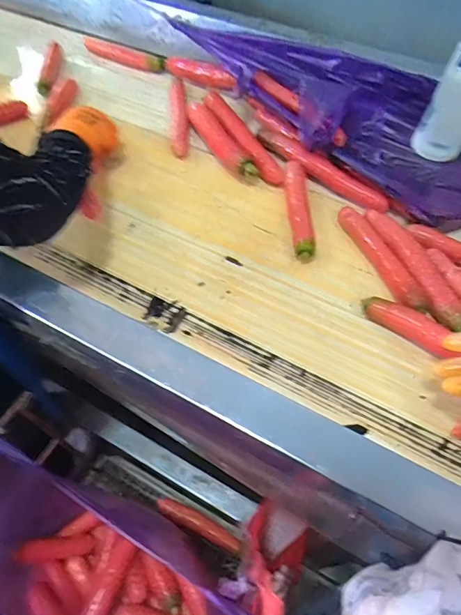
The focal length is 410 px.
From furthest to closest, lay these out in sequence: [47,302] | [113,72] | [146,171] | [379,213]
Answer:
[113,72] → [146,171] → [379,213] → [47,302]

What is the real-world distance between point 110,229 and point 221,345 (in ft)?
0.966

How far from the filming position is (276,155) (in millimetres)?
782

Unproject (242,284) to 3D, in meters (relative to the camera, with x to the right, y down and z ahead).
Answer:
(0.019, -0.035, 0.637)

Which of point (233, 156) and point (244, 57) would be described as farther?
point (244, 57)

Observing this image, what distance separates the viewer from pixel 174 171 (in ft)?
2.579

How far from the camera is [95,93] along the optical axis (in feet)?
2.967

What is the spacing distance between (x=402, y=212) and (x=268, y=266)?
0.264 metres

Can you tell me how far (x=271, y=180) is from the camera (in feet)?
2.477

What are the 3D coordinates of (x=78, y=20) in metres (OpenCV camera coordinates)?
(-0.408, -0.768, 1.092)

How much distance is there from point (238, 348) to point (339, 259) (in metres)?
0.236

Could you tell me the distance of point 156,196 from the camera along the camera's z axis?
74.9 cm

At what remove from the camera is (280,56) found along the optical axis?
833mm

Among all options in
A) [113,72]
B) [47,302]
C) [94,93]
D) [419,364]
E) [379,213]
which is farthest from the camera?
[113,72]

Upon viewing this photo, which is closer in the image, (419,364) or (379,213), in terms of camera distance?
(419,364)

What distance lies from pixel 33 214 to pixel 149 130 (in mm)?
440

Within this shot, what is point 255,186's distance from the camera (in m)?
0.757

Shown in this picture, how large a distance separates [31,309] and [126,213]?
1.013 feet

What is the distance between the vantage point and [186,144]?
0.809 m

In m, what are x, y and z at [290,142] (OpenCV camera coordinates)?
(0.115, -0.317, 0.785)

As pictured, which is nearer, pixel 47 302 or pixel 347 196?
pixel 47 302

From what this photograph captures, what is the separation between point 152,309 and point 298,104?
48.7 cm

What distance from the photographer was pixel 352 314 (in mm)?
607
